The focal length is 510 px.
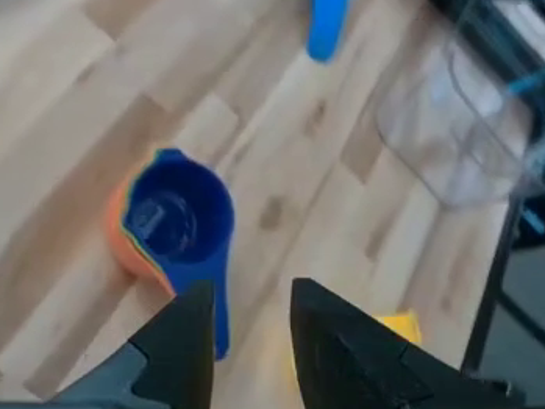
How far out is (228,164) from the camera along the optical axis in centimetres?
43.8

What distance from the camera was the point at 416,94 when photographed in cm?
60.7

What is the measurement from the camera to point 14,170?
0.34m

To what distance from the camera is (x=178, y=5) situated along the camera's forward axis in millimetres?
456

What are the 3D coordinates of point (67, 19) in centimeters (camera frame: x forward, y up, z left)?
(39.2, 14.9, 16.4)

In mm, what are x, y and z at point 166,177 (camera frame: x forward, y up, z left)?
(354, 19, 76)

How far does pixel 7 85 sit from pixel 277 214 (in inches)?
9.53

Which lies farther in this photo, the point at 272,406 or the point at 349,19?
the point at 349,19

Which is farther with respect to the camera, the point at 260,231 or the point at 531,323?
the point at 531,323

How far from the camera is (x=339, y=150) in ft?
1.70

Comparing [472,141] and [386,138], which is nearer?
[386,138]

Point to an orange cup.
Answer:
(124, 239)

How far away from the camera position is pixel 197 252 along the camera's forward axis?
34.8 cm

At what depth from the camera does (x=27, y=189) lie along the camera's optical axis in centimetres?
33.8

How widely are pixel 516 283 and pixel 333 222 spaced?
178.7cm

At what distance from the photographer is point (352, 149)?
20.74 inches

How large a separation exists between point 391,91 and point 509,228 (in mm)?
222

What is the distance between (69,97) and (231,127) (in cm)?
14.2
